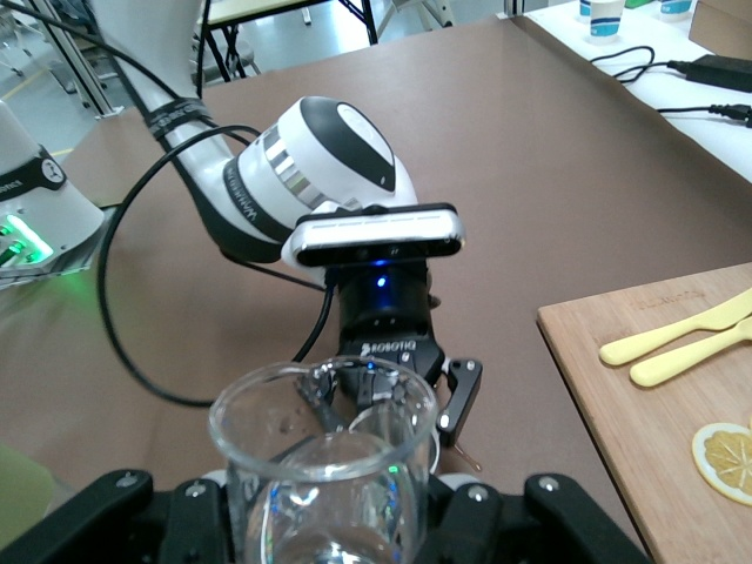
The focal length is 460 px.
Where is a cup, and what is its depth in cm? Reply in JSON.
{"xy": [324, 443], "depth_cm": 14.1}
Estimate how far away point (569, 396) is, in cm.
40.1
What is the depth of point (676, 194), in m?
0.564
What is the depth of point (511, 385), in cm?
41.9
